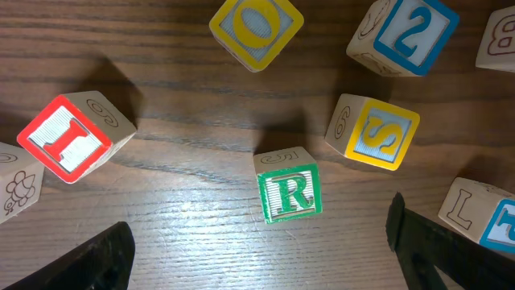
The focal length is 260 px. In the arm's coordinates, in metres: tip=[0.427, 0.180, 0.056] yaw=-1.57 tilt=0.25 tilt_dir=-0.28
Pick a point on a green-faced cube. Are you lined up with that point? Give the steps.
Green-faced cube: at (286, 168)
Going straight down, the gripper lands at: (248, 182)
Gap right in the image ~ 0.017 m
Gap up in the image ~ 0.017 m
Image right, in the arm's axes = (cos(yaw), sin(yaw)) = (cos(-1.57), sin(-1.57)) = (0.001, -1.000)
Image up, in the arm's axes = (-sin(yaw), cos(yaw)) = (1.000, 0.001)
Move = gap right * image right + gap up * image up = 0.017 * (0.001, -1.000) + 0.017 * (1.000, 0.001) = (0.017, -0.017) m
Goal = tip + move = (0.427, 0.180) + (0.017, -0.017) = (0.444, 0.163) m
Distance to move = sqrt(0.017**2 + (-0.017)**2) = 0.024 m
Lined up (within 0.02 m)? 0.024 >= 0.02, so no
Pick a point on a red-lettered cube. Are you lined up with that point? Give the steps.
Red-lettered cube: at (79, 130)
Going straight down, the gripper lands at: (248, 182)
Gap right in the image ~ -0.075 m
Gap up in the image ~ 0.037 m
Image right, in the arm's axes = (cos(yaw), sin(yaw)) = (cos(-1.57), sin(-1.57)) = (0.001, -1.000)
Image up, in the arm's axes = (-sin(yaw), cos(yaw)) = (1.000, 0.001)
Move = gap right * image right + gap up * image up = -0.075 * (0.001, -1.000) + 0.037 * (1.000, 0.001) = (0.037, 0.075) m
Goal = tip + move = (0.427, 0.180) + (0.037, 0.075) = (0.464, 0.255) m
Distance to move = sqrt(0.037**2 + 0.075**2) = 0.084 m
Lined up (within 0.02 m)? 0.084 >= 0.02, so no
